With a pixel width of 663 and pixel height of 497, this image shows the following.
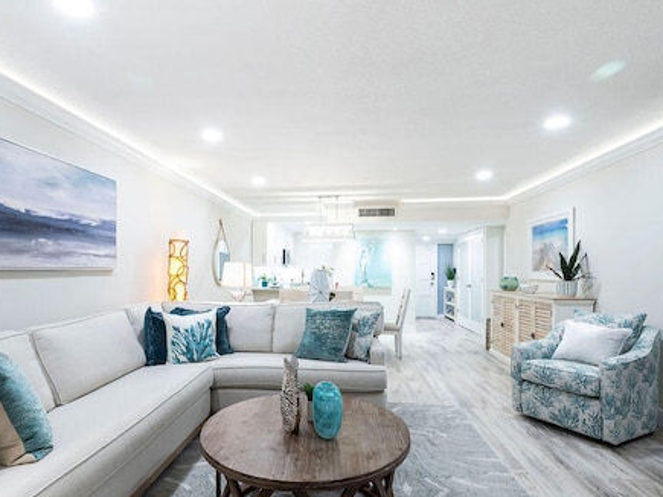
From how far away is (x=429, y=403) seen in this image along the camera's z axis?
3725 millimetres

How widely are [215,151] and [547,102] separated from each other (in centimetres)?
282

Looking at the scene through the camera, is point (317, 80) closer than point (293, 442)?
No

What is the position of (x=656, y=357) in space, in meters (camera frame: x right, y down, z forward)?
(2.43, 0.84, 3.07)

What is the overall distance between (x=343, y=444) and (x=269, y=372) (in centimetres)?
134

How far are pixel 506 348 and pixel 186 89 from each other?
484 centimetres

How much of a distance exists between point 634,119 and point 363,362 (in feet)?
9.30

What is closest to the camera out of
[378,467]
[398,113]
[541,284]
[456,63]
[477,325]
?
[378,467]

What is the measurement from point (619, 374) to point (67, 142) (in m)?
4.40

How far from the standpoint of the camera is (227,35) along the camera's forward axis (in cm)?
204

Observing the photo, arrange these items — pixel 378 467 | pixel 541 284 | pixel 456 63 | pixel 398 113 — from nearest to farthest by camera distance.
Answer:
pixel 378 467 < pixel 456 63 < pixel 398 113 < pixel 541 284

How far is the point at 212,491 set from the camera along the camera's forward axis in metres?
2.08

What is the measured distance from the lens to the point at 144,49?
2136mm

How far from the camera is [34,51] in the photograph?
2.14 m

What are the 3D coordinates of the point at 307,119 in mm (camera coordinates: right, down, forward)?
(-206, -989, 3113)

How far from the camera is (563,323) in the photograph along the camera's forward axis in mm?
3722

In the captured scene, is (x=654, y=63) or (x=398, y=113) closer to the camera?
(x=654, y=63)

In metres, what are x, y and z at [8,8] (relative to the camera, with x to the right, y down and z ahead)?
(-1.50, -1.11, 1.79)

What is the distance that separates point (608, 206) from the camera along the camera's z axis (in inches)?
159

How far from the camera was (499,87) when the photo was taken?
266 cm

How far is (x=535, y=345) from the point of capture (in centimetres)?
352

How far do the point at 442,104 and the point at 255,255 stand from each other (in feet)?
18.3

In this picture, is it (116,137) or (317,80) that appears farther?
(116,137)
